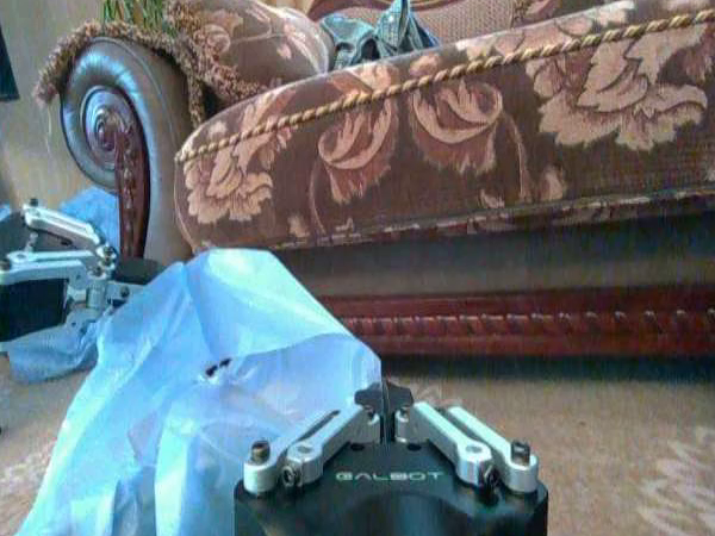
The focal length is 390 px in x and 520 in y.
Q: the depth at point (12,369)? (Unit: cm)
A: 107.6cm
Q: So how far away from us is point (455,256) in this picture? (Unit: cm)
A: 67.3cm
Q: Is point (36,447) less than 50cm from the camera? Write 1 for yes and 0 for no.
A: 0
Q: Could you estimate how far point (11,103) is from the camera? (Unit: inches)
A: 74.2in
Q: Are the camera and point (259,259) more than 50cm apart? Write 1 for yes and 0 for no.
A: 0
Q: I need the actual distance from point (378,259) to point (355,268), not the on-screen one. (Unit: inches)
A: 1.9in
